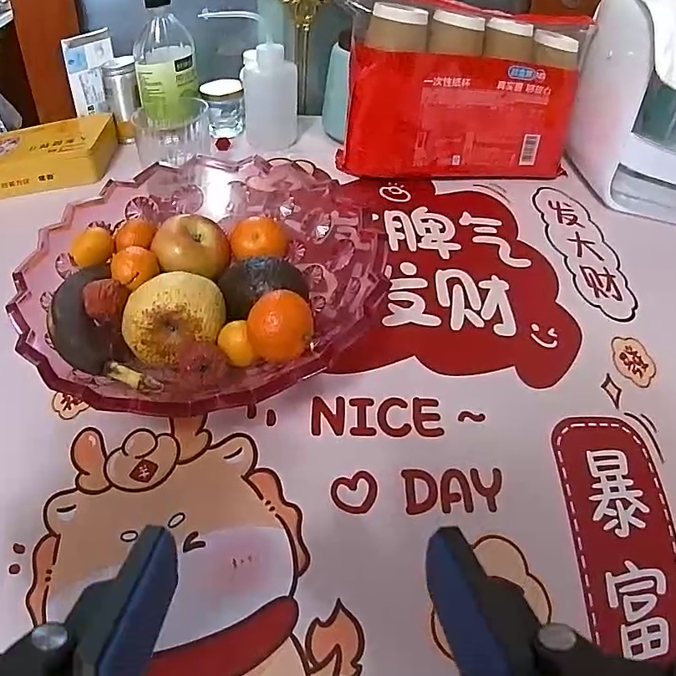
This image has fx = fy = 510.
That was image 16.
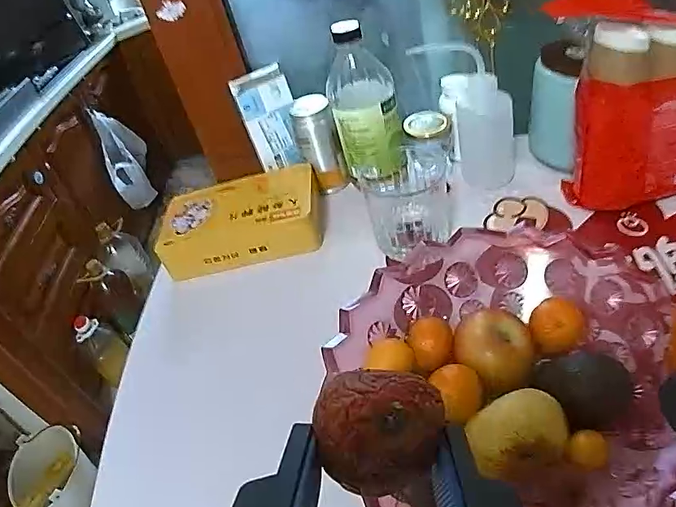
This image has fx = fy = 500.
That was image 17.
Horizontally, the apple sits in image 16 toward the left.
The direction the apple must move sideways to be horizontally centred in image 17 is left.
